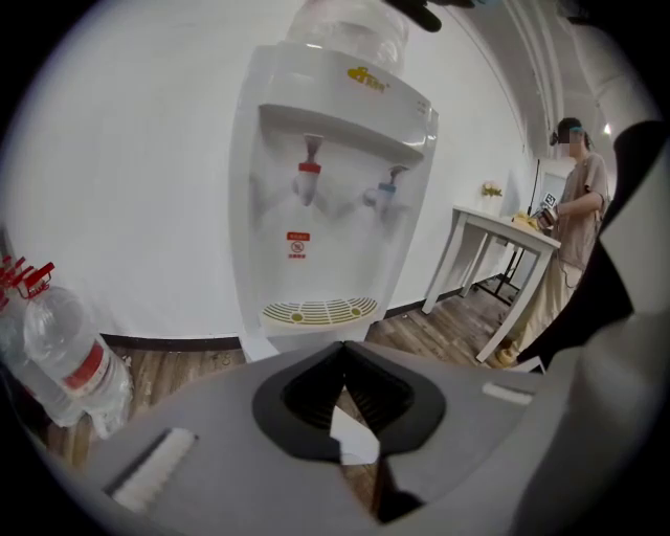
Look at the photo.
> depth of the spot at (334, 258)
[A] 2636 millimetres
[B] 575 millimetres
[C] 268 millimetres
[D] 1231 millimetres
C
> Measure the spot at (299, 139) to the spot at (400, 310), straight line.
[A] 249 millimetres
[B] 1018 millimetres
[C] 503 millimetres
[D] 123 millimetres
B
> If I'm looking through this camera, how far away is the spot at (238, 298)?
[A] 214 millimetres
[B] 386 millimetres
A
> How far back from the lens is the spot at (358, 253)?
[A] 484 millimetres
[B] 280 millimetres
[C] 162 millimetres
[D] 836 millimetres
B
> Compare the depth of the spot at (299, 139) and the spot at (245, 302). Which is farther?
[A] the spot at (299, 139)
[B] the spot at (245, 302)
B
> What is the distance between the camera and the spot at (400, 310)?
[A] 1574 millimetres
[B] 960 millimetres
B
